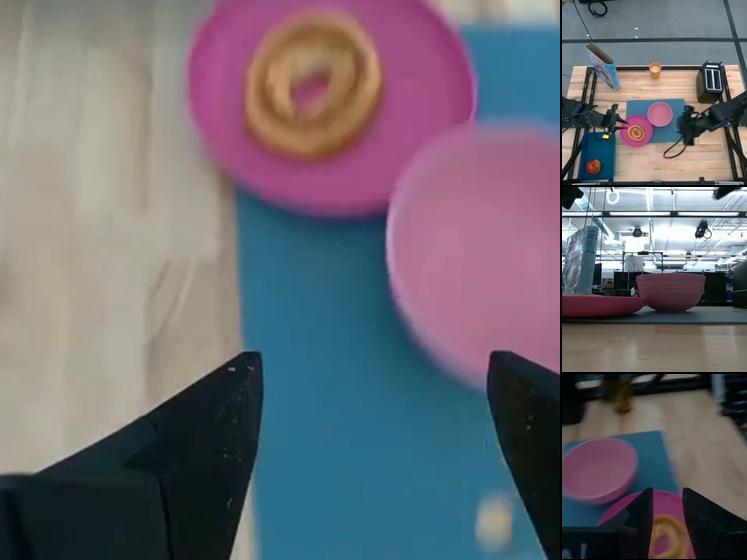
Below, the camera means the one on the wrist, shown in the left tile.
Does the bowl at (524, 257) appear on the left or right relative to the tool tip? Pretty sure it's right.
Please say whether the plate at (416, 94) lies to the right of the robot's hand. yes
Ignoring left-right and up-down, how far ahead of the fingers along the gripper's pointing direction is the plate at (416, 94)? About 283 millimeters, forward only.
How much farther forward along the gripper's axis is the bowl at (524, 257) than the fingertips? The bowl at (524, 257): 209 millimeters.
